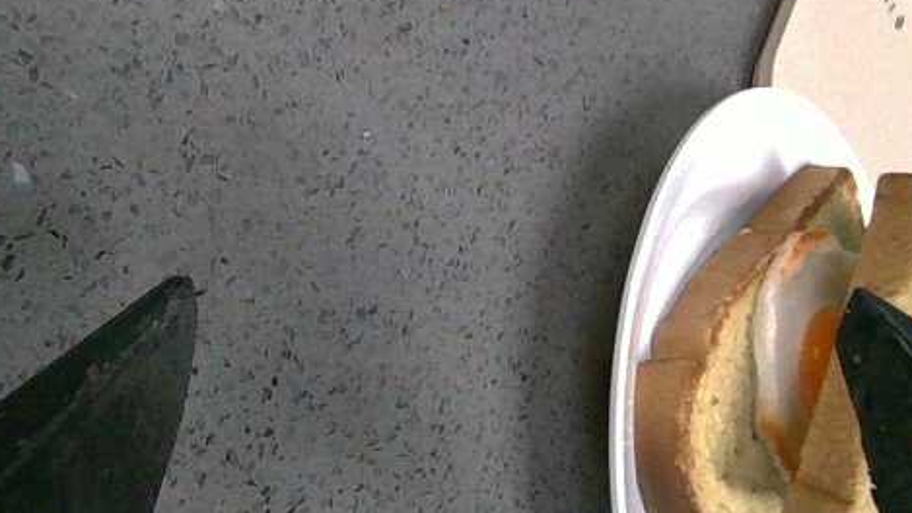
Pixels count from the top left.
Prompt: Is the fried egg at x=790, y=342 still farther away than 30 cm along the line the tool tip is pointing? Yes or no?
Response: No.

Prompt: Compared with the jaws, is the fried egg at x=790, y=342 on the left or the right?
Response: With the gripper as reference, the fried egg at x=790, y=342 sits to the right.

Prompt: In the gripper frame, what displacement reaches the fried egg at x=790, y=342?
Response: The hand-frame displacement from the fingertips to the fried egg at x=790, y=342 is 10.7 cm to the right, 10.9 cm down and 11.6 cm forward.

